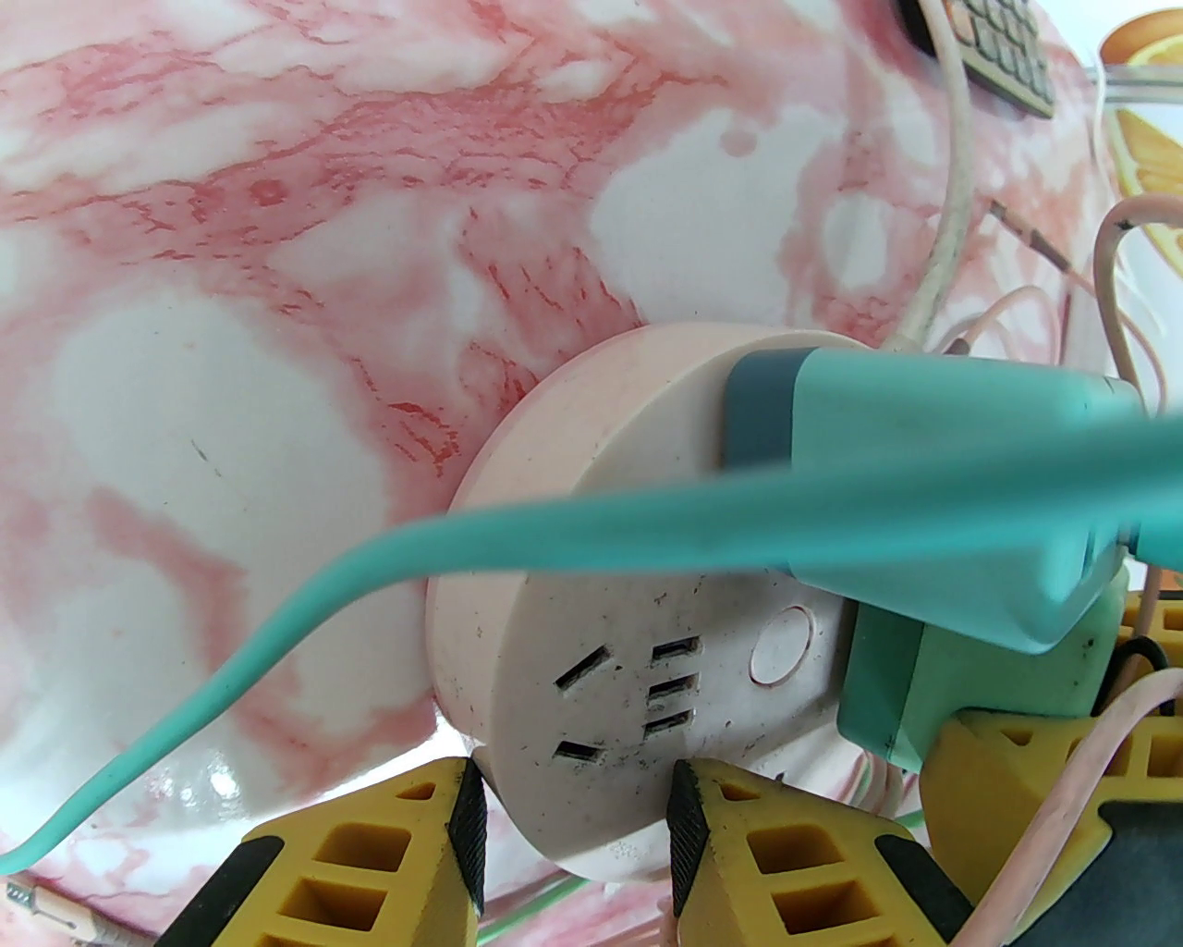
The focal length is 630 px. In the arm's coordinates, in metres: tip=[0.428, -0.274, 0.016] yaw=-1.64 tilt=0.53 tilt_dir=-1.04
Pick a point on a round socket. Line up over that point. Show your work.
Round socket: at (591, 592)
Where the gripper would land: (540, 764)
Offset right in the picture ≈ 0.002 m
Offset up in the picture ≈ 0.033 m
Picture right, in the arm's axes = (cos(yaw), sin(yaw)) = (cos(-1.64), sin(-1.64)) = (-0.069, -0.998)
Picture up, in the arm's axes = (-sin(yaw), cos(yaw)) = (0.998, -0.069)
Move = offset right × picture right + offset up × picture up = 0.002 × (-0.069, -0.998) + 0.033 × (0.998, -0.069) = (0.033, -0.004) m
New position = tip + move = (0.428, -0.274) + (0.033, -0.004) = (0.461, -0.278) m
Distance to move = √(0.033² + (-0.004)²) = 0.033 m
Lined up to begin with (within 0.02 m)? 0.033 ≥ 0.02, so no
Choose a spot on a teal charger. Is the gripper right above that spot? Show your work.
Teal charger: at (924, 425)
Where the gripper would land: (540, 764)
Offset right in the picture ≈ 0.021 m
Offset up in the picture ≈ 0.057 m
Picture right, in the arm's axes = (cos(yaw), sin(yaw)) = (cos(-1.64), sin(-1.64)) = (-0.069, -0.998)
Picture up, in the arm's axes = (-sin(yaw), cos(yaw)) = (0.998, -0.069)
Move = offset right × picture right + offset up × picture up = 0.021 × (-0.069, -0.998) + 0.057 × (0.998, -0.069) = (0.055, -0.025) m
New position = tip + move = (0.428, -0.274) + (0.055, -0.025) = (0.483, -0.299) m
Distance to move = √(0.055² + (-0.025)²) = 0.060 m
Lined up (within 0.02 m)? 0.060 ≥ 0.02, so no
